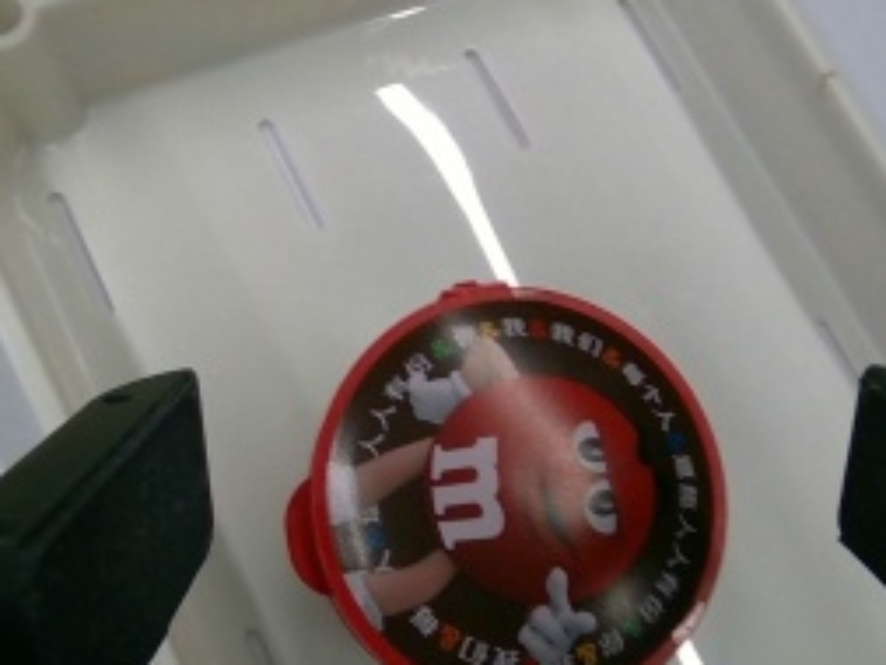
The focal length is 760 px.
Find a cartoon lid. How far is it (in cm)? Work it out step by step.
Position in the image: (506, 516)
Opposite edges: (330, 409), (706, 596)
Span in pixels = √((706 - 330)² + (596 - 409)²) = 420 px
Actual span ≈ 6.3 cm
Distance = focal length · actual span / span in pixels = 760 · 6.3 / 420 = 11.4 cm
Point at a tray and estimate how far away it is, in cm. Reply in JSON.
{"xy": [285, 127], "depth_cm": 20.4}
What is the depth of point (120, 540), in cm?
7.2
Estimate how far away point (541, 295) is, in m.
0.123
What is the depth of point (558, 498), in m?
0.111
